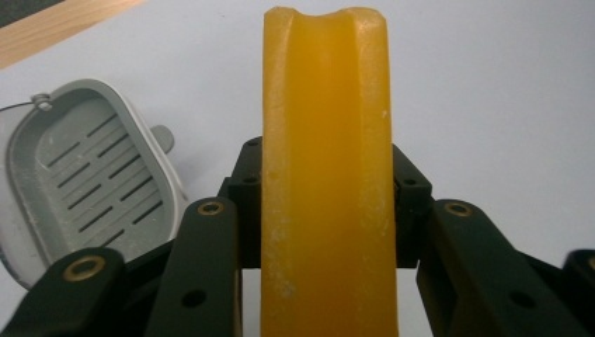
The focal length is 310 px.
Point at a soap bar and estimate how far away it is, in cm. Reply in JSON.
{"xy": [329, 280], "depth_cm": 6.7}
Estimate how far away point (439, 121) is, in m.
0.25
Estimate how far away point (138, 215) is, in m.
0.17
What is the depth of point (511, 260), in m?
0.06
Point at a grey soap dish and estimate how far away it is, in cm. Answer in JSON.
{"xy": [93, 181], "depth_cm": 18.3}
